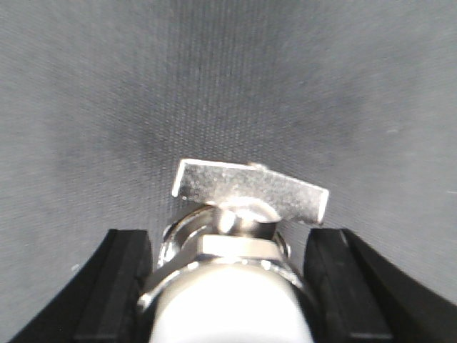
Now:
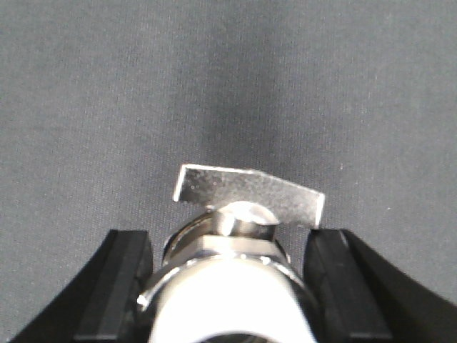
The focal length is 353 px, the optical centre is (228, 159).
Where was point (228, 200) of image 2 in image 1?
moved
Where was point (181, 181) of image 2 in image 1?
moved
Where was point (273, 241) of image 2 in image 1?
on the gripper
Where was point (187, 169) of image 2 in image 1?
moved
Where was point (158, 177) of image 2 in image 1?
[101, 141]
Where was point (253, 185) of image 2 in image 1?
moved
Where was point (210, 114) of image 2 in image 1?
[178, 41]
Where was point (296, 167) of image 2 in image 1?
[308, 127]
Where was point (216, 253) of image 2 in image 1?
moved
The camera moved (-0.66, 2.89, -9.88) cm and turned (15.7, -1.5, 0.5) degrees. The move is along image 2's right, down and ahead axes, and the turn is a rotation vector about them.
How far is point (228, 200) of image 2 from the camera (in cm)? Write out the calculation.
Same point in image 1: it moved, so can't triangulate
Depth by eye ≈ 10.1 cm
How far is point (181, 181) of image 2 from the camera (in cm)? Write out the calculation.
Same point in image 1: it moved, so can't triangulate
Depth by eye ≈ 10.1 cm
